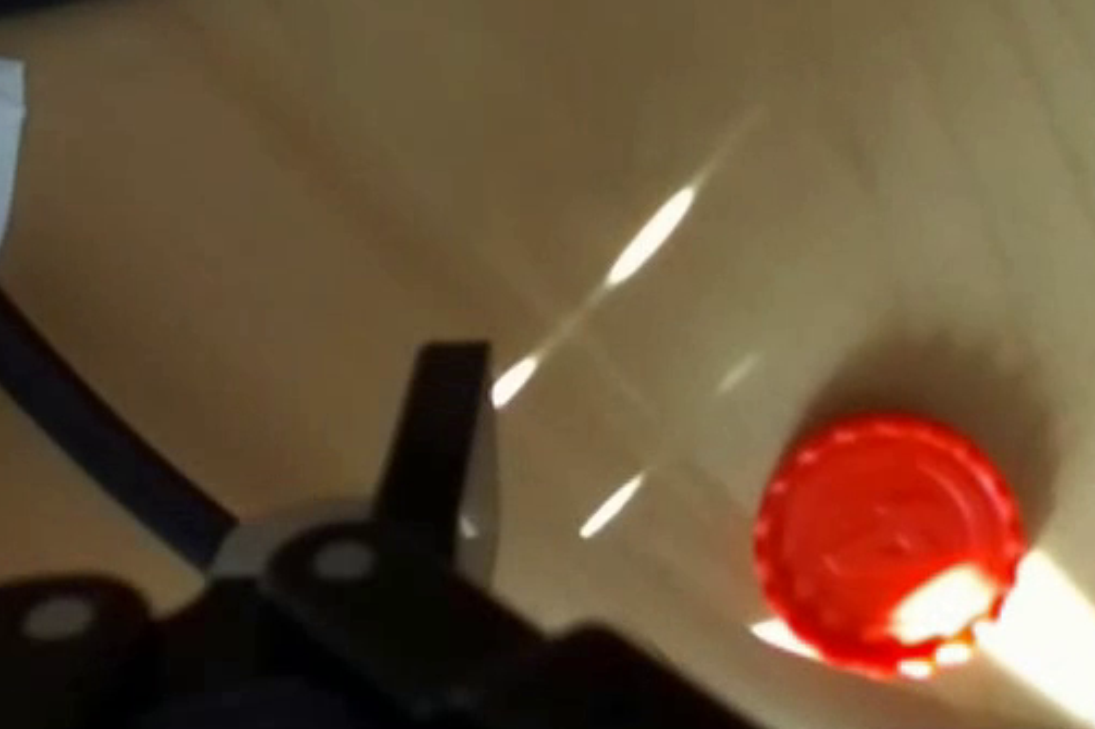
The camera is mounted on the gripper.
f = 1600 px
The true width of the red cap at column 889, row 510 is 3.1 cm.
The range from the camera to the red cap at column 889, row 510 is 18.7 cm.
